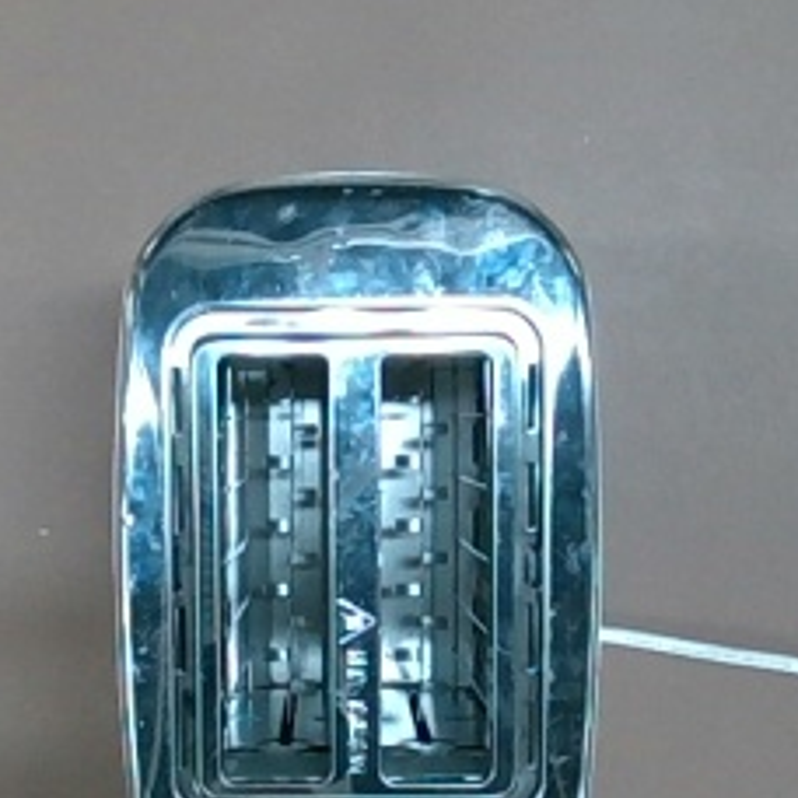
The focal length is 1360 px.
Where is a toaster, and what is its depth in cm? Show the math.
Location: (355, 586)
Endpoints: (121, 565), (597, 554)
Apparent size = √((597 − 121)² + (565 − 554)²) = 476 px
Real size ≈ 15.4 cm
Depth = focal length × real size / apparent size = 1360 × 15.4 / 476 = 44.0 cm
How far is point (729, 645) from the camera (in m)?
0.612
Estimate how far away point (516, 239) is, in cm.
42.5
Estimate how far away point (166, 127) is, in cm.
60.2
